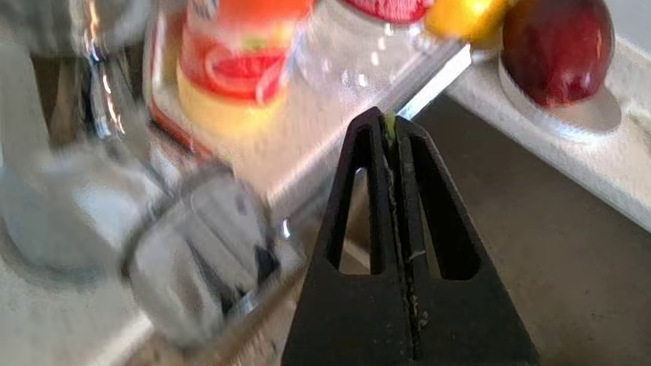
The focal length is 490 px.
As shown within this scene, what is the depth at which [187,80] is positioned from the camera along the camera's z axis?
24.9cm

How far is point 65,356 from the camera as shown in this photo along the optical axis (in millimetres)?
181

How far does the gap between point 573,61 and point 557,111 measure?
0.041m

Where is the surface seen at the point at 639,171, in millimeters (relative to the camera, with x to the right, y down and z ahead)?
(242, -9, 368)

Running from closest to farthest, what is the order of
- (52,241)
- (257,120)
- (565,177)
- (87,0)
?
(87,0) → (52,241) → (257,120) → (565,177)

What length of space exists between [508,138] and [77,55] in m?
0.322

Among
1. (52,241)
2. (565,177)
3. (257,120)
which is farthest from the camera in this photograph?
(565,177)

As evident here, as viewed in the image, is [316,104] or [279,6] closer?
[279,6]

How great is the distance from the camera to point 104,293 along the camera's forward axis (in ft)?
0.646

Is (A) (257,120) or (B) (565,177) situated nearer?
(A) (257,120)

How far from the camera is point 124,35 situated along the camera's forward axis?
130 millimetres

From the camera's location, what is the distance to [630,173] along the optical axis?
36.2 cm

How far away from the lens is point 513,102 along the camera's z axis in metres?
0.369

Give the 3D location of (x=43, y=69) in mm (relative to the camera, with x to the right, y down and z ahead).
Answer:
(-72, -29, 125)

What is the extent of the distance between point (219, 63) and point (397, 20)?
102 millimetres

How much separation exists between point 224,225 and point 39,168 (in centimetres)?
5.6

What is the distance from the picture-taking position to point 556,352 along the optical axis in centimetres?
48.3

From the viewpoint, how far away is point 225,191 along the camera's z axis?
0.147 metres

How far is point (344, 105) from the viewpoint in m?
0.314

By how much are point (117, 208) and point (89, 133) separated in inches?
0.92

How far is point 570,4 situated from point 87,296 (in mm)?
350

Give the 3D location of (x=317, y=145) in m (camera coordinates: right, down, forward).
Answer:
(-0.005, -0.022, 0.284)

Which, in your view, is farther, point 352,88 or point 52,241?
point 352,88
